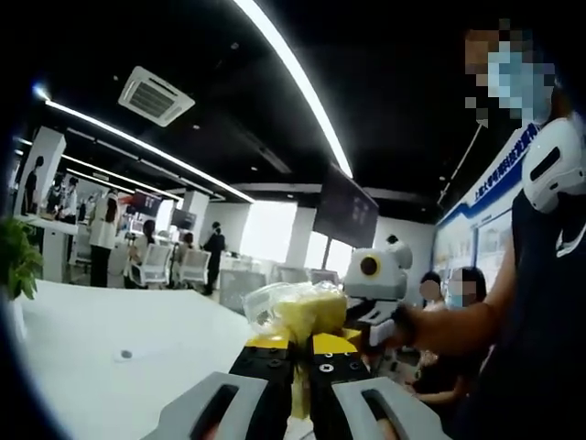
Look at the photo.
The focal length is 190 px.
If you stretched a string from the spot at pixel (256,131) straight to the spot at pixel (181,276), how long would it be (cm)? Roughly is fine. Write numbers in words.
Answer: two hundred thirty-two centimetres
Depth check: which is nearer the camera, the spot at pixel (188,299) or the spot at pixel (181,276)?
Answer: the spot at pixel (188,299)
How far from the camera would you say the spot at pixel (310,118) is (cm)? Roughly is fine. Write numbers in words.
Answer: two hundred three centimetres
Tell me the distance from the viewpoint to the spot at pixel (256,131). Report lengths in cm. Roughly is fine. Write numbers in words.
Answer: two hundred forty centimetres
